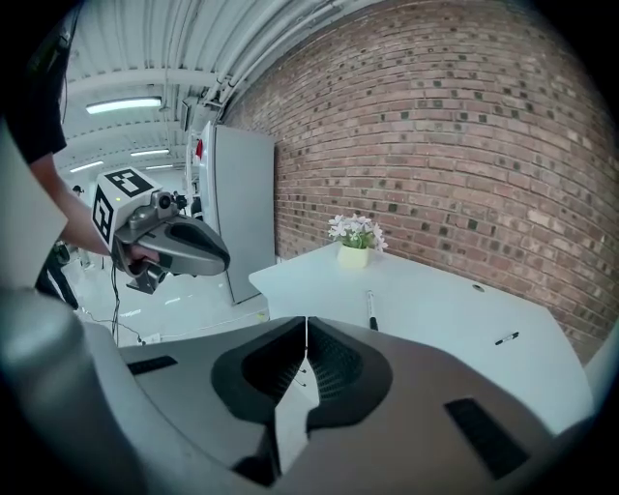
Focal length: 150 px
> Check whether the distance from the camera to point x=273, y=142 exceeds 2000mm.
No
> How far is point x=244, y=292 from me, looking through this camera? I need it in millimetres.
1315
> What's farther from the viewpoint: point x=289, y=128 or point x=425, y=333?
point x=289, y=128
> Say the depth of point x=325, y=167. I need it in millimetres.
906
> What's the z-distance of point x=305, y=308 from the camera? I need it in millimetres.
357
